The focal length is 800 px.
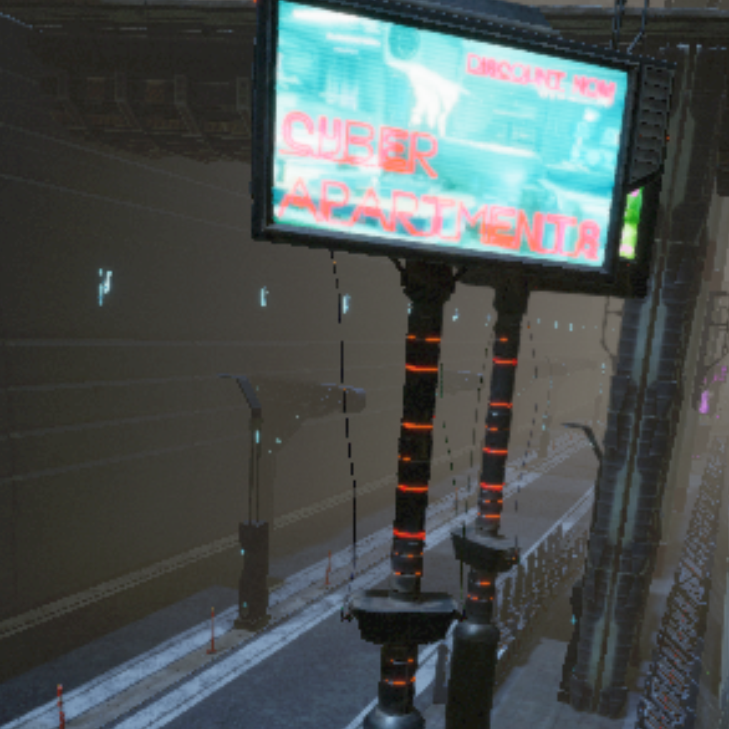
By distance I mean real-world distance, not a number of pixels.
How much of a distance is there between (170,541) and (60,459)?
16.1 ft

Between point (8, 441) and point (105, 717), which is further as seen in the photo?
point (8, 441)

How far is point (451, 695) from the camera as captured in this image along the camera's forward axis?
889 cm

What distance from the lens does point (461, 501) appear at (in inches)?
1263

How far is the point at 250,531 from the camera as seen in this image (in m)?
17.9

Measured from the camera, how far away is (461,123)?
19.2 feet

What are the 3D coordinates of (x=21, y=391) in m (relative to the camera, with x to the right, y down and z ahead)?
(-6.97, 0.79, 18.50)

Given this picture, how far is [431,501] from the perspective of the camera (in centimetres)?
3186

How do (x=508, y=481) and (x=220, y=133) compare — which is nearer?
(x=220, y=133)

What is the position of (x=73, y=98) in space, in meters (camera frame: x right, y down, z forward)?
(-5.45, -4.92, 18.45)

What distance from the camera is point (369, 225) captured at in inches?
230

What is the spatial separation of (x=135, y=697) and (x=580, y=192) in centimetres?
1289

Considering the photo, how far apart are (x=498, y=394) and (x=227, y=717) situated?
9.05 meters

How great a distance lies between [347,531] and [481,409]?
2329 centimetres

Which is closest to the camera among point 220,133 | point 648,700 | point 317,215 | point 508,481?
point 317,215

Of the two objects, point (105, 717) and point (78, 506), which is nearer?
point (105, 717)

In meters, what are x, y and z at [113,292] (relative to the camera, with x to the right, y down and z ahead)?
(-5.68, -1.44, 20.95)

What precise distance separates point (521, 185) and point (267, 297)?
69.5 ft

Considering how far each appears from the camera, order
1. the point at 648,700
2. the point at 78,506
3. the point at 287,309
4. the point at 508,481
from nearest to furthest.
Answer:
the point at 648,700 → the point at 78,506 → the point at 287,309 → the point at 508,481

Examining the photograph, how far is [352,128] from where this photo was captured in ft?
19.0

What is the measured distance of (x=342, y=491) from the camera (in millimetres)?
32586

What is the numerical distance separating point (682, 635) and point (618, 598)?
488cm

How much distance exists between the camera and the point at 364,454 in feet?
112
